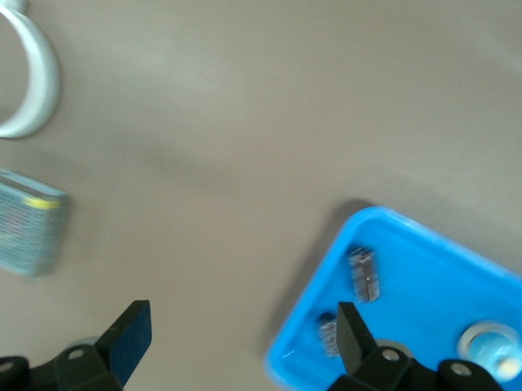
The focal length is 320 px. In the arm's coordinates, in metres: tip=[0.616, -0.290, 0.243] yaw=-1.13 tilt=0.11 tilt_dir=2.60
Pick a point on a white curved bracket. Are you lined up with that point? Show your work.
White curved bracket: at (38, 105)
Where the gripper would land: (273, 218)
Gap right in the picture ≈ -0.288 m
Gap up in the picture ≈ 0.147 m
Picture right, in the arm's axes = (cos(yaw), sin(yaw)) = (cos(-1.13), sin(-1.13)) = (0.427, -0.904)
Picture up, in the arm's axes = (-sin(yaw), cos(yaw)) = (0.904, 0.427)
Move = gap right × picture right + gap up × picture up = -0.288 × (0.427, -0.904) + 0.147 × (0.904, 0.427) = (0.010, 0.323) m
Target = tip + move = (0.616, -0.290) + (0.010, 0.323) = (0.626, 0.033) m
Distance to move = √(0.010² + 0.323²) = 0.323 m
Lined up (within 0.02 m)? 0.323 ≥ 0.02, so no
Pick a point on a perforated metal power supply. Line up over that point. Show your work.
Perforated metal power supply: at (33, 207)
Where the gripper would land: (273, 218)
Gap right in the picture ≈ -0.302 m
Gap up in the picture ≈ 0.021 m
Picture right, in the arm's axes = (cos(yaw), sin(yaw)) = (cos(-1.13), sin(-1.13)) = (0.427, -0.904)
Picture up, in the arm's axes = (-sin(yaw), cos(yaw)) = (0.904, 0.427)
Move = gap right × picture right + gap up × picture up = -0.302 × (0.427, -0.904) + 0.021 × (0.904, 0.427) = (-0.110, 0.282) m
Target = tip + move = (0.616, -0.290) + (-0.110, 0.282) = (0.506, -0.008) m
Distance to move = √((-0.110)² + 0.282²) = 0.303 m
Lined up already (within 0.02 m)? 0.303 ≥ 0.02, so no
